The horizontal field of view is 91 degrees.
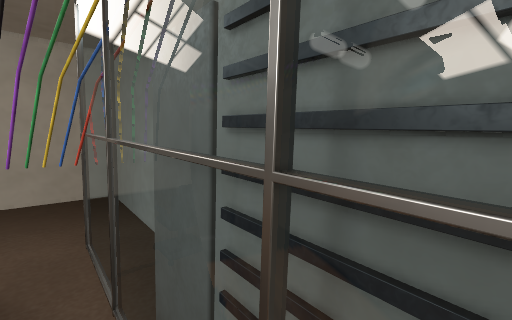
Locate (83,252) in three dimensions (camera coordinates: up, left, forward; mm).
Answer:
(-1204, 2245, 3251)

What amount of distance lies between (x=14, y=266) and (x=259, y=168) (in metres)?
3.854

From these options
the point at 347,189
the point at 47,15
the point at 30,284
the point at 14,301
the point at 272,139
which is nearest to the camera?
the point at 347,189

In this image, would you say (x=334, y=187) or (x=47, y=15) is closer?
(x=334, y=187)

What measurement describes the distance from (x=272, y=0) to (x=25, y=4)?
15.869 feet

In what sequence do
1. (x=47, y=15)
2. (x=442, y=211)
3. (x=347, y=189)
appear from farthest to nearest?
(x=47, y=15)
(x=347, y=189)
(x=442, y=211)

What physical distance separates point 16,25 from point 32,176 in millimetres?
2743

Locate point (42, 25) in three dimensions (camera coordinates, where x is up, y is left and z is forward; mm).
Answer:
(2275, 3612, 4226)

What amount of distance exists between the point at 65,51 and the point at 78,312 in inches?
202.72

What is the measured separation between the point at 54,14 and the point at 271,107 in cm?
499.0

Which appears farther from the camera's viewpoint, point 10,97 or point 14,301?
point 10,97

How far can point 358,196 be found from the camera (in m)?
0.360

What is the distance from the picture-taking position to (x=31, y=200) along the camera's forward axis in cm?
500.5

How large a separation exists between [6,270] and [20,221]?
185.3 centimetres

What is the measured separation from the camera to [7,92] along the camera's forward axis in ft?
15.165

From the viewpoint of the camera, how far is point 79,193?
5.521 meters

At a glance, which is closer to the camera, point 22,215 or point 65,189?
point 22,215

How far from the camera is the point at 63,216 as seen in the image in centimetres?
450.9

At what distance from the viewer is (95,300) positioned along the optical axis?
7.755 feet

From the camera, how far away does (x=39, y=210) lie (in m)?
4.783

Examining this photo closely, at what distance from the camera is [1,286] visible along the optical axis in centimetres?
252.3

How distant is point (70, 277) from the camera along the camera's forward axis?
2708 mm

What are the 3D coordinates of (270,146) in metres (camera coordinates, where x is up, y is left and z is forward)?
(0.026, -0.028, 0.490)
